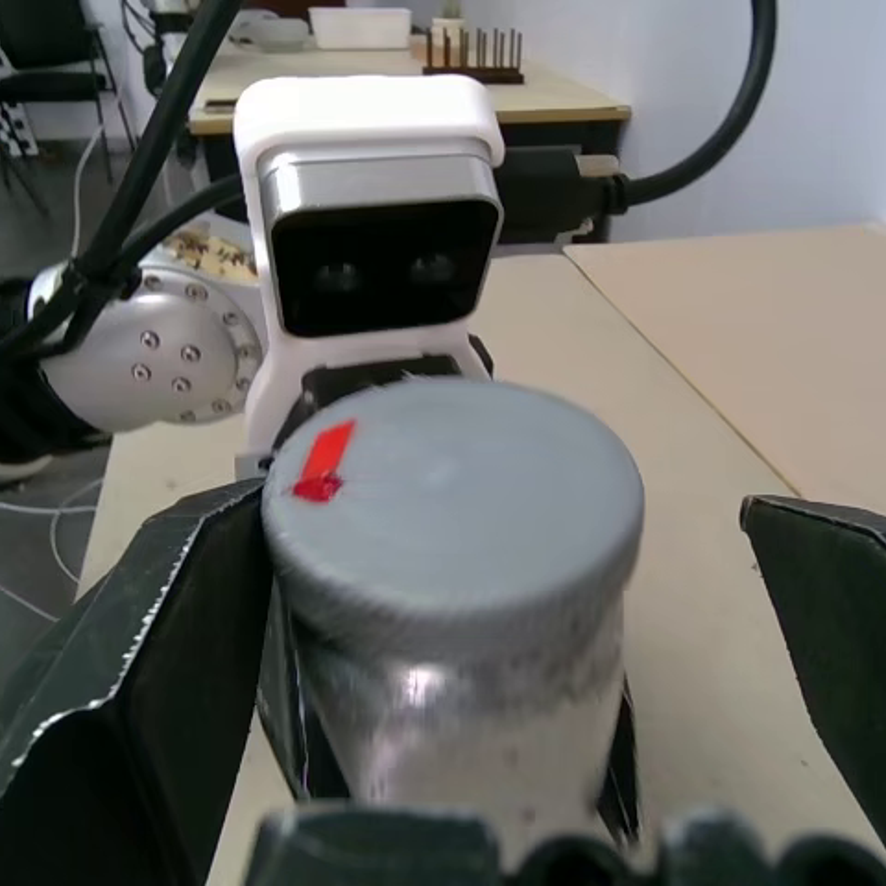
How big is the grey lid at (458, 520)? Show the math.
True size ≈ 4.4 cm
Endpoints: (264, 520), (641, 520)
Size in the image = 641 - 264 = 377 px
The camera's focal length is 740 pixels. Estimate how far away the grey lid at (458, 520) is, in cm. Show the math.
Distance from the camera = focal length * true size / size in the image = 740 * 4.4 / 377 = 8.6 cm
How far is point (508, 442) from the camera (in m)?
0.096
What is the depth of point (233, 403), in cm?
24.7
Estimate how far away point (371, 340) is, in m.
0.157
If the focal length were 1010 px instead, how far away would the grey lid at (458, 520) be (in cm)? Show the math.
Distance from the camera = focal length * true size / size in the image = 1010 * 4.4 / 377 = 11.8 cm
